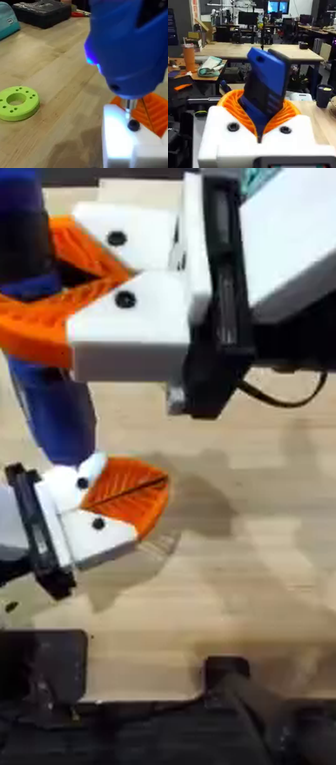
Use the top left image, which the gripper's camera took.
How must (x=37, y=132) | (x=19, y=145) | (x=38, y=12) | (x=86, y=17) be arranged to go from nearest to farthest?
(x=19, y=145), (x=37, y=132), (x=38, y=12), (x=86, y=17)

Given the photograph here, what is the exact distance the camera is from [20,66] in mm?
489

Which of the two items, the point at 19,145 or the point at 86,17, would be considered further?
the point at 86,17

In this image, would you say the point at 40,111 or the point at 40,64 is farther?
the point at 40,64

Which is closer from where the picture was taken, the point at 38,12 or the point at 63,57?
the point at 63,57

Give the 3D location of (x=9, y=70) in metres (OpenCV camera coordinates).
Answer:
(-0.198, -0.037, 0.469)

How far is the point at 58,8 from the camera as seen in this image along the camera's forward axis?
0.765m

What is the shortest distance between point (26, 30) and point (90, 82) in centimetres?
39.1

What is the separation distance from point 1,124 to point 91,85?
22.9cm

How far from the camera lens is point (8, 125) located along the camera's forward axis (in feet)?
1.083

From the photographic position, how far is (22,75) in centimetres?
45.7

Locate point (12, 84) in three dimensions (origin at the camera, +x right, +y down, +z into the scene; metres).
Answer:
(-0.171, 0.002, 0.424)

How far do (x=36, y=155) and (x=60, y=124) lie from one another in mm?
75

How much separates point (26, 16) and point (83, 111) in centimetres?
53.5

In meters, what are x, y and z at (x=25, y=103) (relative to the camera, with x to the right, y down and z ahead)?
(-0.119, 0.039, 0.353)

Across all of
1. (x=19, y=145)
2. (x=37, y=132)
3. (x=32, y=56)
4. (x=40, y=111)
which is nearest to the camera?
(x=19, y=145)

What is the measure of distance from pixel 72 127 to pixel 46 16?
51.8 cm

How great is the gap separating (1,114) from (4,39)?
369mm

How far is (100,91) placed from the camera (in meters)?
0.440

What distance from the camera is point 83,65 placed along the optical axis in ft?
1.746

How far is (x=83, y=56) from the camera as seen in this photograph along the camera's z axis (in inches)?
22.62

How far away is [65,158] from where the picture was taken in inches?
11.41

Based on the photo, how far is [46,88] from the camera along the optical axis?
1.400ft
